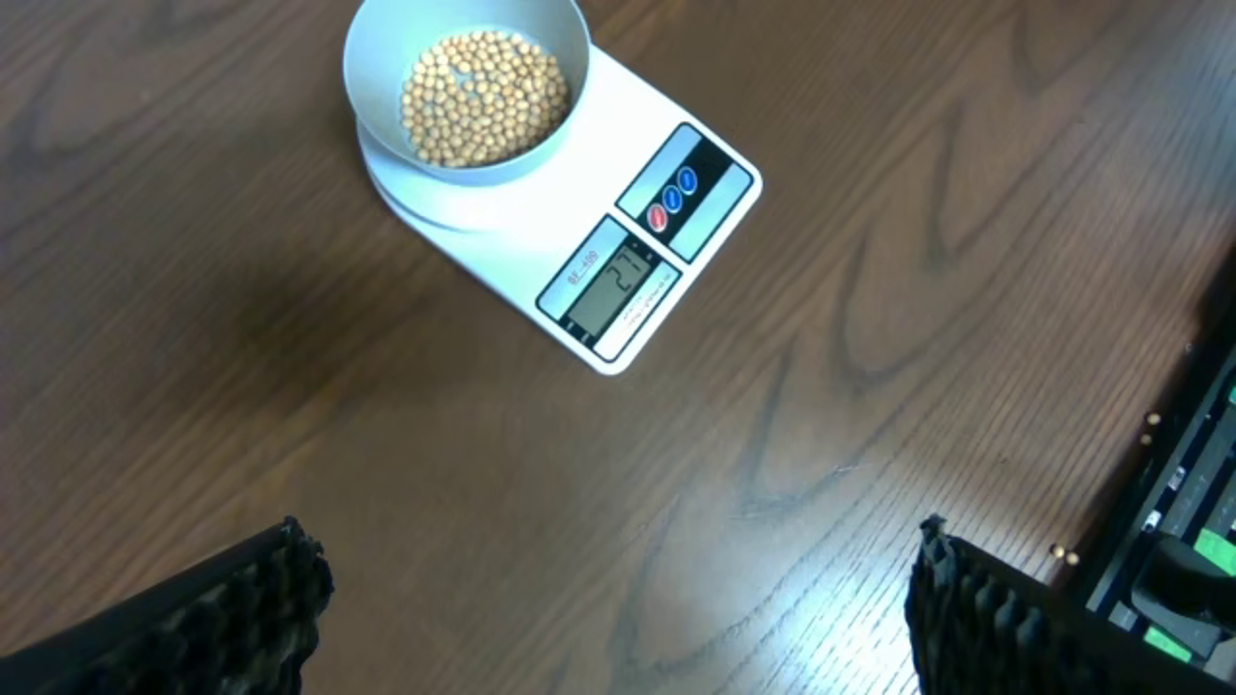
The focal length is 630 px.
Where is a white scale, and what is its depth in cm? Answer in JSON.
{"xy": [589, 238], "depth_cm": 35.4}
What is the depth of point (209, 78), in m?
0.39
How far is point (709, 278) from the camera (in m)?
0.38
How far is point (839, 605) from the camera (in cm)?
34.7
